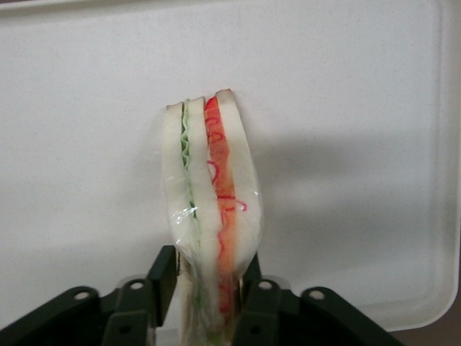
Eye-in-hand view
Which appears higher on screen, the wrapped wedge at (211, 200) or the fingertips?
In the shot, the wrapped wedge at (211, 200) appears higher than the fingertips.
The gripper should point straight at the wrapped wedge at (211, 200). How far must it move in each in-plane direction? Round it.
0 centimetres right and 4 centimetres up, then it's aligned.
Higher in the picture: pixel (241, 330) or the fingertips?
The fingertips are higher in the picture.
